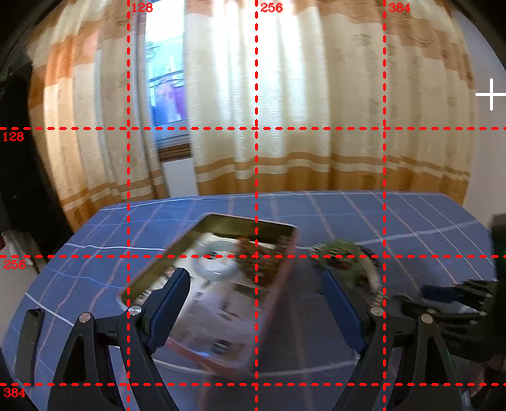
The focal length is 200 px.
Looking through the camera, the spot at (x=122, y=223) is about 38.3 centimeters away.
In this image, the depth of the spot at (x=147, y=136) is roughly 67.9 centimeters.
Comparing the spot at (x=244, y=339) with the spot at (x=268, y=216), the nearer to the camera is the spot at (x=244, y=339).
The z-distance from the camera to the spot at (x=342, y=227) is 32.7 centimeters.
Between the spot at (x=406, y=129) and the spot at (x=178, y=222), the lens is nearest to the spot at (x=178, y=222).
